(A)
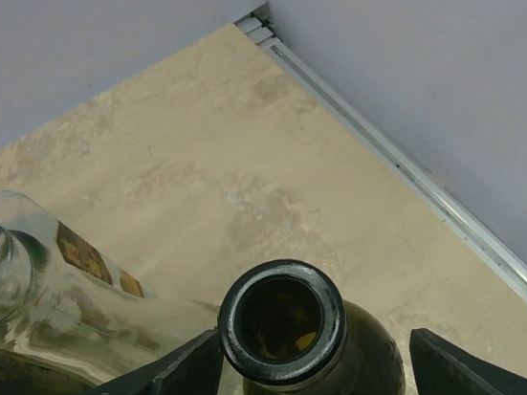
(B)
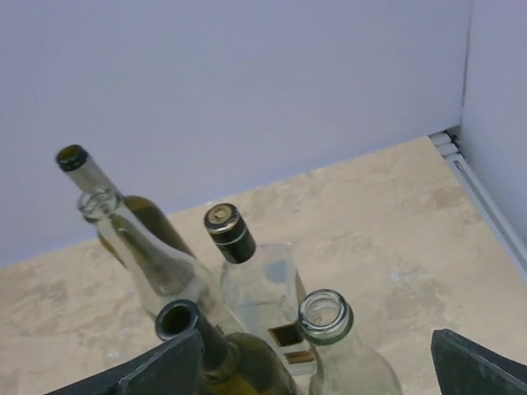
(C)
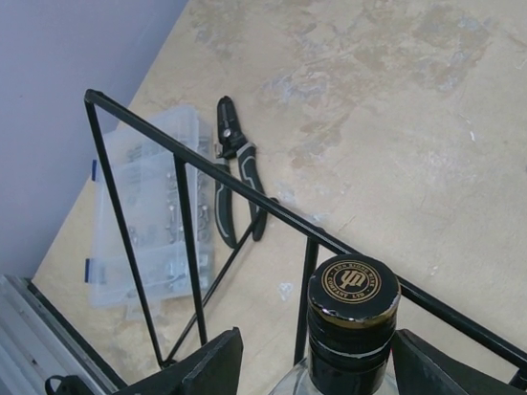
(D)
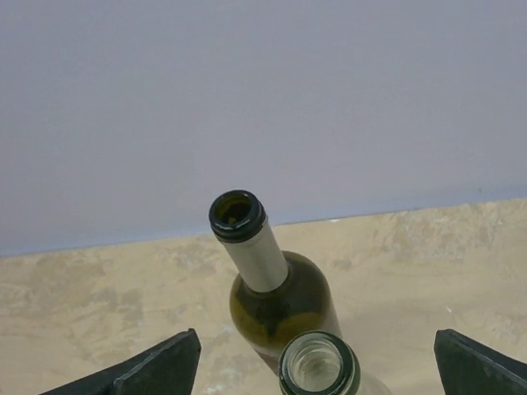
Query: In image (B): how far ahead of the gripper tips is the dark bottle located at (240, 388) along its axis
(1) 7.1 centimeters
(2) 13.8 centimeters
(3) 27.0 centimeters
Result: (1)
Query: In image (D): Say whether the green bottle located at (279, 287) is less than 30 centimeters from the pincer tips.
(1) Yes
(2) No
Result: (1)
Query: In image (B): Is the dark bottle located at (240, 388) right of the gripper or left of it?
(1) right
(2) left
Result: (2)
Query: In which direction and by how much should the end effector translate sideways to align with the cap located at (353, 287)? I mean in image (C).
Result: 1.2 centimeters to the right.
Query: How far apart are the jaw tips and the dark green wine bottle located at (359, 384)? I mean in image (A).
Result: 2.9 centimeters.
